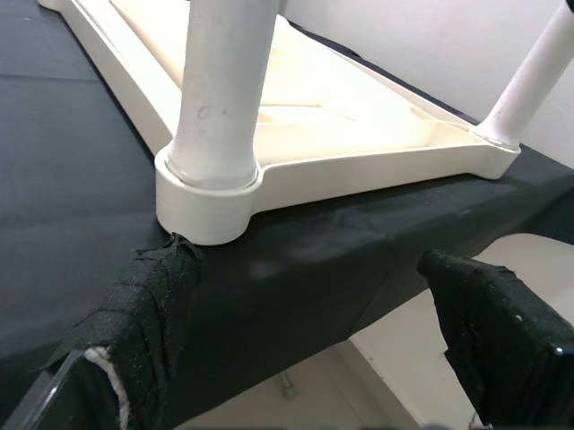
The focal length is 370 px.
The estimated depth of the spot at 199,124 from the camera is 146 millimetres.
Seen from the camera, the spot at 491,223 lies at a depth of 336 millimetres.
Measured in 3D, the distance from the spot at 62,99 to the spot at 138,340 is 253 millimetres.
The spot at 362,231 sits 227 millimetres from the camera.
